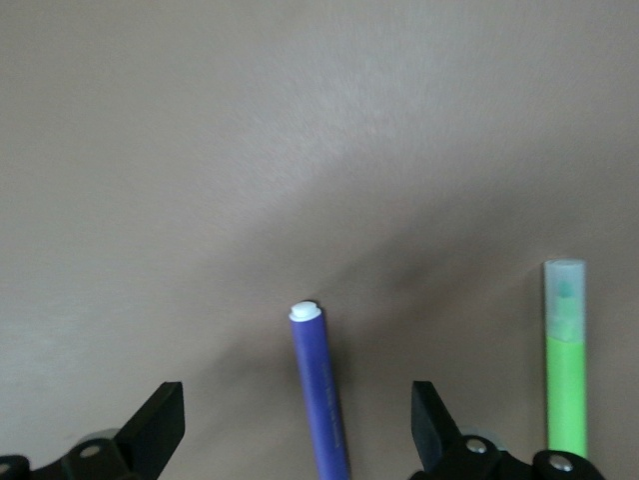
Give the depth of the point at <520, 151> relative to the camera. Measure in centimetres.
17.2 cm
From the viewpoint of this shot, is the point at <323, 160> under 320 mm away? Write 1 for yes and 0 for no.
1
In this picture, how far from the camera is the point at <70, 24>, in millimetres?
178 mm
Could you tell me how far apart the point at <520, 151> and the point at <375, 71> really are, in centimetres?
7.4 cm
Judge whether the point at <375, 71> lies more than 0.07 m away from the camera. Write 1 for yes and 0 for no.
1
